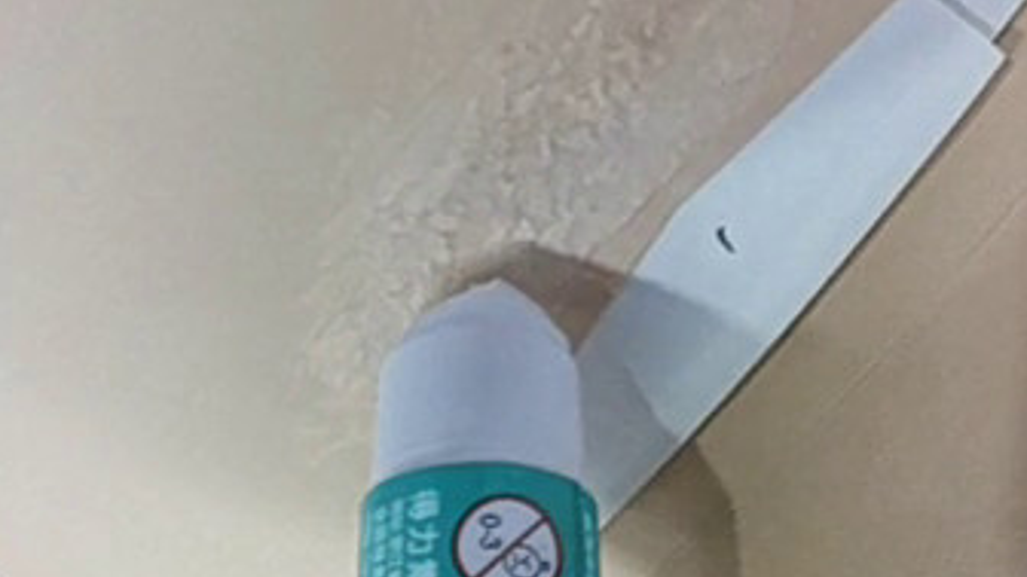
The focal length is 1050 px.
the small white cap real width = 1.9 cm
